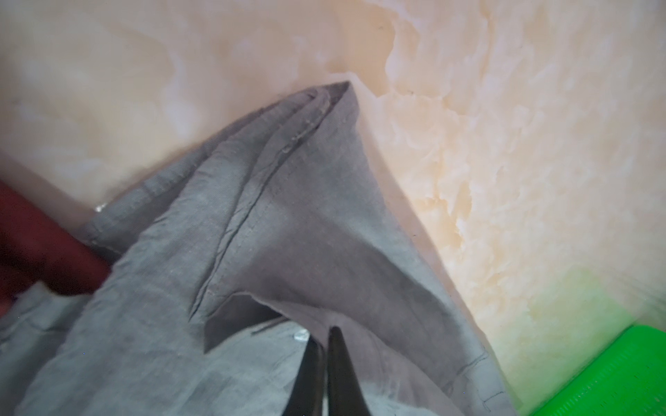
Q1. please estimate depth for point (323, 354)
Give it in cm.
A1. 7.7 centimeters or so.

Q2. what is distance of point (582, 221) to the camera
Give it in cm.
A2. About 21.1 centimeters.

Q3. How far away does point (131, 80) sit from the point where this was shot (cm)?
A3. I'd say 8.1 centimeters.

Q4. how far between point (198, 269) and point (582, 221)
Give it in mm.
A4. Best guess: 310 millimeters.

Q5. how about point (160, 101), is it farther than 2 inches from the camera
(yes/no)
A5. yes

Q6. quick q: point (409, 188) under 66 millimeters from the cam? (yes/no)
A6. no

